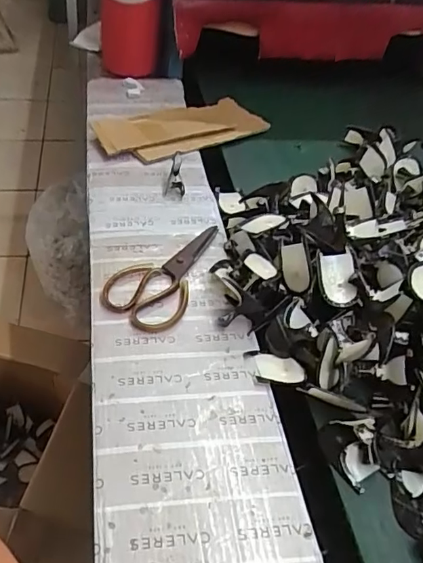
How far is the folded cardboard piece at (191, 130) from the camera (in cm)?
90.2
